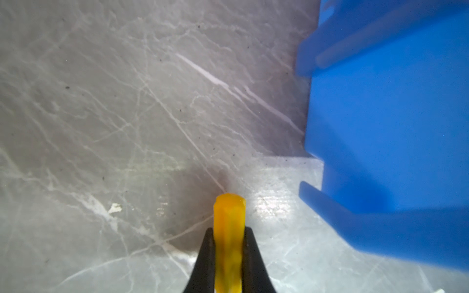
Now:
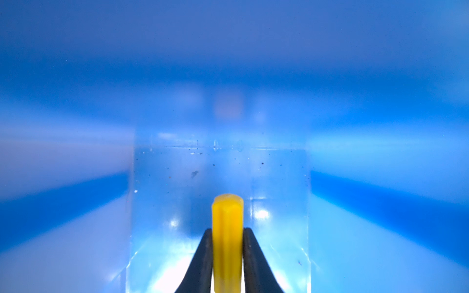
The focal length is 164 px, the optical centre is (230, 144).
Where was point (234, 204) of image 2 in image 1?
moved
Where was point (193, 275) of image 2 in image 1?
on the gripper
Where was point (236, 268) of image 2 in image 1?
moved
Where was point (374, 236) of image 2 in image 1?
out of view
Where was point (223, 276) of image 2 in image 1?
moved
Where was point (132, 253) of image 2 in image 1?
out of view
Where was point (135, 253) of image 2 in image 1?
out of view
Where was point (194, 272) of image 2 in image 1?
on the gripper
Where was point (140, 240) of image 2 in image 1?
out of view
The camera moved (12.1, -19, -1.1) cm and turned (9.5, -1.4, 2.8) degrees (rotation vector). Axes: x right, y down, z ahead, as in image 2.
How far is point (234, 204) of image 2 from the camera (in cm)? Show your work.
Same point in image 1: it moved, so can't triangulate
Estimated depth ≈ 8.3 cm
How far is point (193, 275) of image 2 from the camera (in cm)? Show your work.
Same point in image 1: it moves with the camera, so can't triangulate
Estimated depth ≈ 6.2 cm
